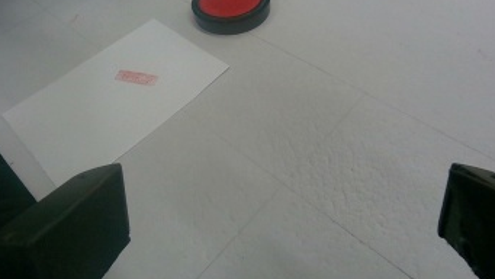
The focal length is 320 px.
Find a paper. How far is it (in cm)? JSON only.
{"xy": [87, 116], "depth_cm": 23.2}
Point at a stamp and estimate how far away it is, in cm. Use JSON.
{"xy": [132, 77], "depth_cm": 24.9}
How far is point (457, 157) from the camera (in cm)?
19.0
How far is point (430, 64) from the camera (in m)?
0.231
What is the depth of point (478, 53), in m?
0.232
